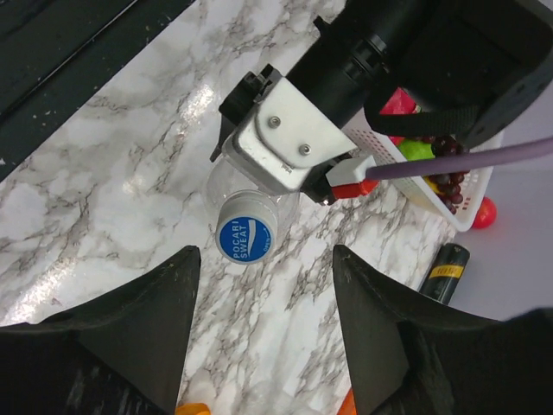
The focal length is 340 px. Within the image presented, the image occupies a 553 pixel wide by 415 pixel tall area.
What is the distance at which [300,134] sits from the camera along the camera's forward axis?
0.162 m

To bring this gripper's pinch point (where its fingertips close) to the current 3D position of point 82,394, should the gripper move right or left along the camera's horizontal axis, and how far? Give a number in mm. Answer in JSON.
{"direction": "left", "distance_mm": 31}

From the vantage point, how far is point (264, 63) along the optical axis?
463 mm

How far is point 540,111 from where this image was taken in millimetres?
661

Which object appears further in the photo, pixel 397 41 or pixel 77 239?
pixel 77 239

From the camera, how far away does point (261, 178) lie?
167 millimetres

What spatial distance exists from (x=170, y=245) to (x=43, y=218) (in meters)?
0.132

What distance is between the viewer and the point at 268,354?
504mm

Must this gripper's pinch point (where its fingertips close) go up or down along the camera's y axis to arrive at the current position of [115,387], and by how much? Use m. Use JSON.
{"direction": "down", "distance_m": 0.018}

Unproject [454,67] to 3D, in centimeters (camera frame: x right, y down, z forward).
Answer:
(9.1, -7.4, 17.4)

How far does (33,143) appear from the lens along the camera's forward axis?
0.325m

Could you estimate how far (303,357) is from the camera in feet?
1.791

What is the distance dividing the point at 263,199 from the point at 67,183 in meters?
0.264

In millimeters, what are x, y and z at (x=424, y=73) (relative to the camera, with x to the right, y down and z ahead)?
(80, -75, 184)

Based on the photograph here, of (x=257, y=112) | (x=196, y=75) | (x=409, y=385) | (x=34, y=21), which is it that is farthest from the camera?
(x=196, y=75)

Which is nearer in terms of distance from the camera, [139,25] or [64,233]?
[64,233]

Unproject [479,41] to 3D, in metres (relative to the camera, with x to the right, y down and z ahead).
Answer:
(0.099, -0.083, 0.166)

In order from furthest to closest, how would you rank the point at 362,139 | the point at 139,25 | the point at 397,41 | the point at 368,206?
the point at 368,206, the point at 362,139, the point at 139,25, the point at 397,41

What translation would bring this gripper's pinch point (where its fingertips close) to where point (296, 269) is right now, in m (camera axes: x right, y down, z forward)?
(0.034, 0.073, 0.374)

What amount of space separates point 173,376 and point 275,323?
41.7 cm

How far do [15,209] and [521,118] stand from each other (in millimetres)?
861

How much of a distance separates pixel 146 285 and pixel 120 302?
0.47 inches

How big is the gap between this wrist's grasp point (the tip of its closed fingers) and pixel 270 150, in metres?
0.048

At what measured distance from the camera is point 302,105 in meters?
0.162

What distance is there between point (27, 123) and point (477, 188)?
0.693m

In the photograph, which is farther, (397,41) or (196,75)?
(196,75)

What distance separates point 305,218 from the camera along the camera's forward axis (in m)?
0.526
